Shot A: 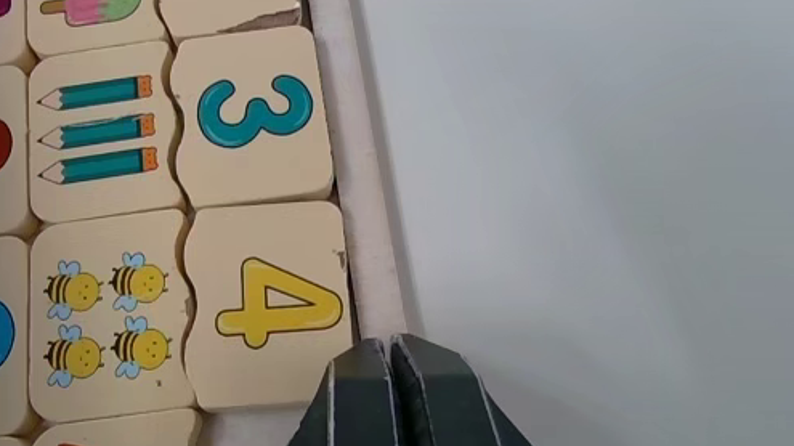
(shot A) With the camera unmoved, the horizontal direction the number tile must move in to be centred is right.
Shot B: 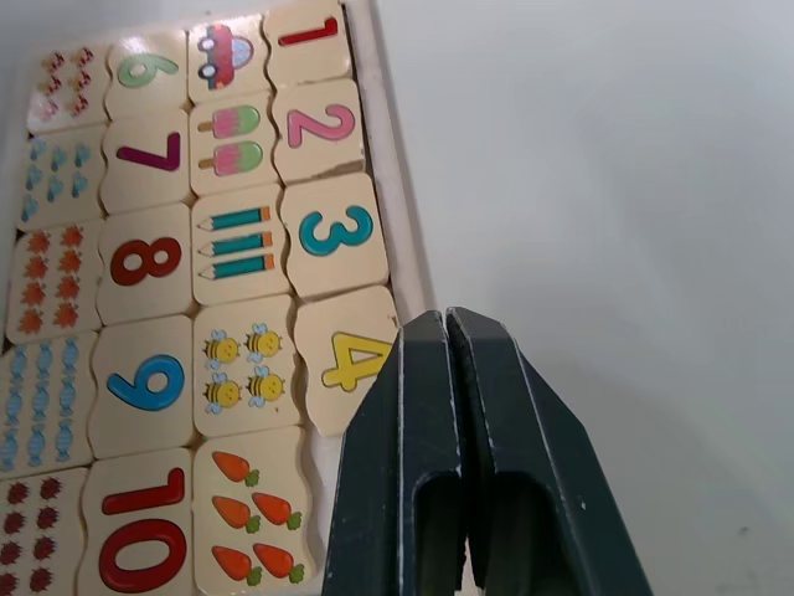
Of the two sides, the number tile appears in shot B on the left.
